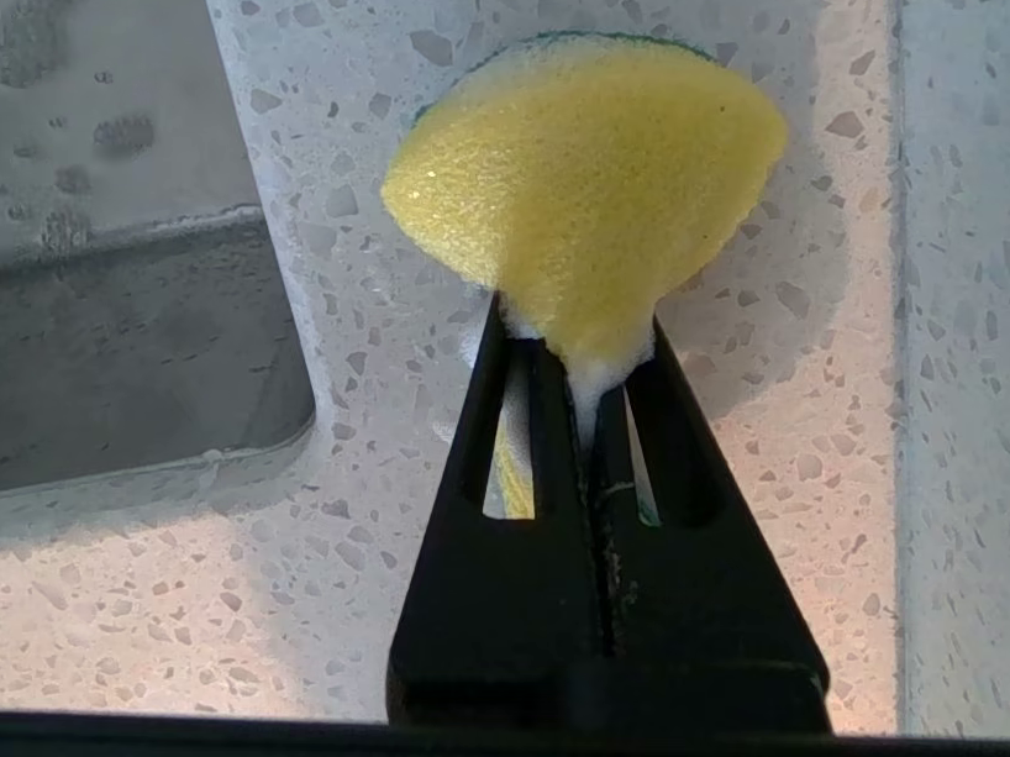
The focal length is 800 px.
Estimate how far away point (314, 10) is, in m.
0.112
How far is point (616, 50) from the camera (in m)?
0.099
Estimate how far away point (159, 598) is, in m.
0.145
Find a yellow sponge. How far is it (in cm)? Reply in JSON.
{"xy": [588, 175], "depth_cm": 10.0}
